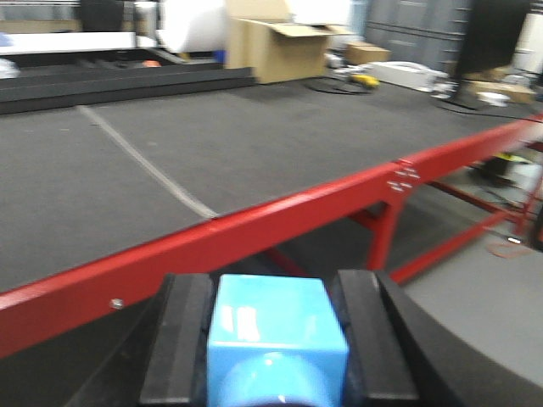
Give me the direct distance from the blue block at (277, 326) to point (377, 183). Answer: 1064 mm.
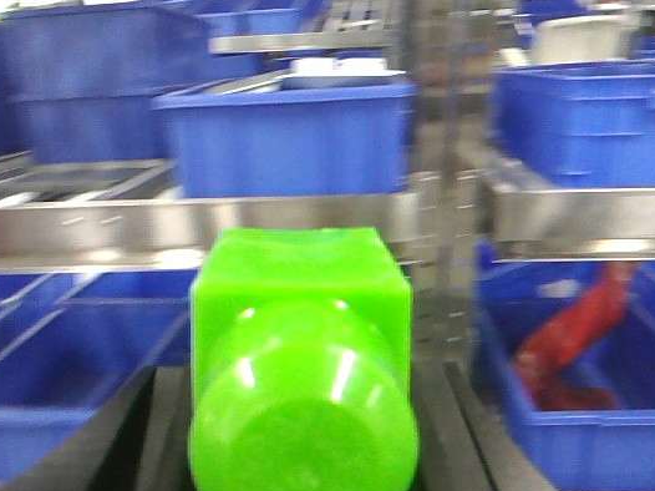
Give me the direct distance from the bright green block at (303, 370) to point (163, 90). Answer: 1394 mm.
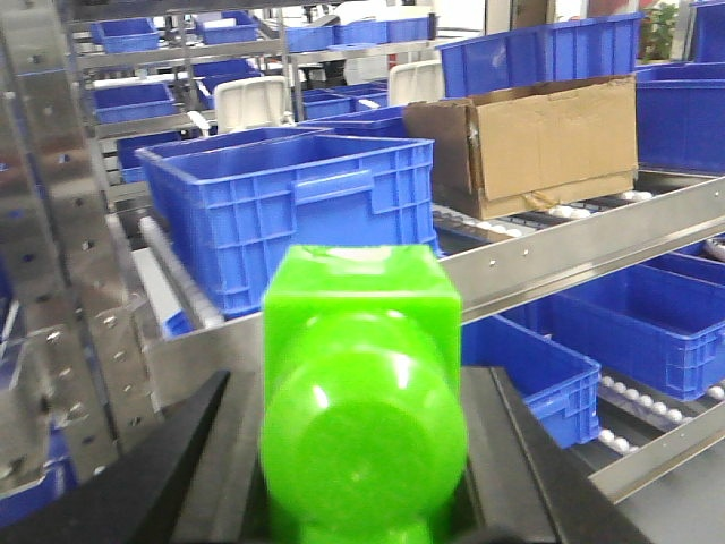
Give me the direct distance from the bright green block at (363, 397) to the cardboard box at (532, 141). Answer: 966 mm.
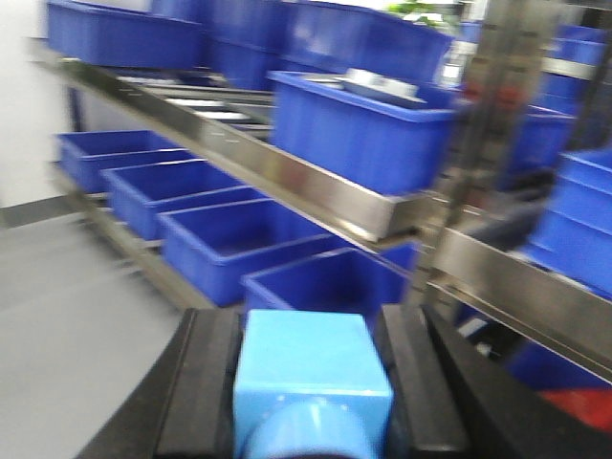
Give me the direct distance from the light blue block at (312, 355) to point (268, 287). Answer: 1280 mm.
